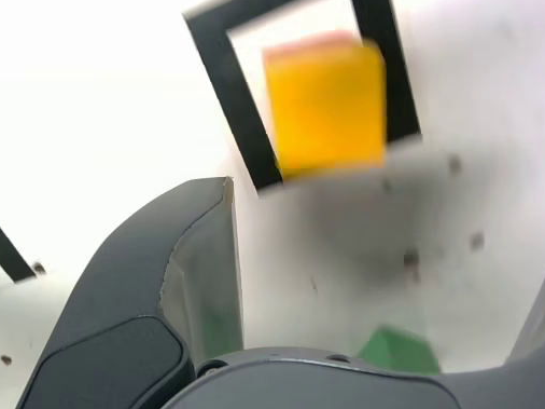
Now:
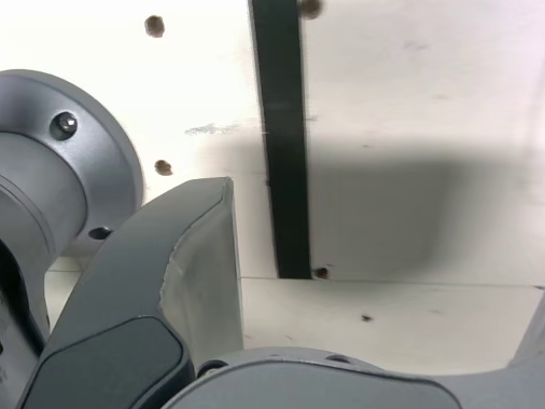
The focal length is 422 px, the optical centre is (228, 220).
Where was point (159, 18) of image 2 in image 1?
out of view
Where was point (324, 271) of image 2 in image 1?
[39, 265]
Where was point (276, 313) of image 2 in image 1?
[35, 313]
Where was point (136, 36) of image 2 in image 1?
out of view
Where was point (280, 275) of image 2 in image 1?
[15, 280]
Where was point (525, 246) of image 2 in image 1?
[145, 198]
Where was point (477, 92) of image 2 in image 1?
[28, 103]
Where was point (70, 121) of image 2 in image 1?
out of view
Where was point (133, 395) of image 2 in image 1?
on the gripper
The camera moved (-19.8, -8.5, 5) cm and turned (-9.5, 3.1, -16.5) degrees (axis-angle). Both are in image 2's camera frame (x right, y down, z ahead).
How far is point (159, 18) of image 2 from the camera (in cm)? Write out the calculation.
Same point in image 1: out of view, so can't triangulate
Estimated depth ≈ 17.4 cm
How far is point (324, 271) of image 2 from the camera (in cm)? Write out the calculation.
Same point in image 1: (39, 265)
Lens distortion: small
With the camera's turn undone = (39, 265) rotated by (9.5, -3.1, 16.5) degrees = (15, 135)
Disparity in x = 15 - 324 = -309 px
Pixels from centre = 15 - 228 = -213 px
Depth = (focal length * move right - pixels from centre * move ahead) / disparity = (422 * (-19.8) - (-213) * 5) / (-309) = (-8355.6 - (-1065)) / (-309) = -7290.6 / (-309) = 23.6 cm
